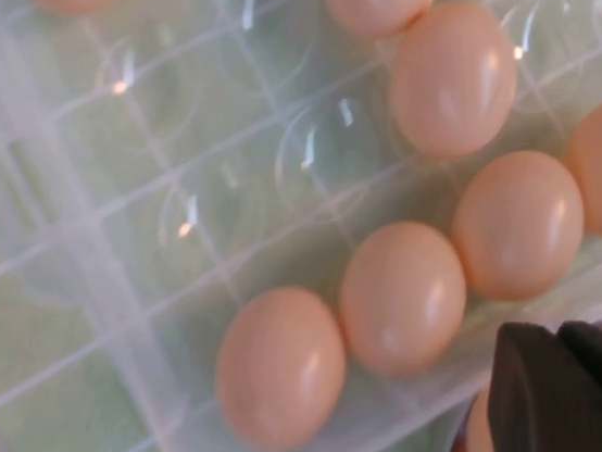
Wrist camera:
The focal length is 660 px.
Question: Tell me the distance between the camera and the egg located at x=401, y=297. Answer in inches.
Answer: I'd say 8.3 inches.

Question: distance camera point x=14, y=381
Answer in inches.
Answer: Depth: 9.0 inches.

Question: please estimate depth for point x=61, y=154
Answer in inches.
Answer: It's about 9.6 inches away.

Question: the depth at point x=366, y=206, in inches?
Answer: Close to 9.8 inches.

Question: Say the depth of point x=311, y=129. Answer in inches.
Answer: Looks like 9.9 inches.

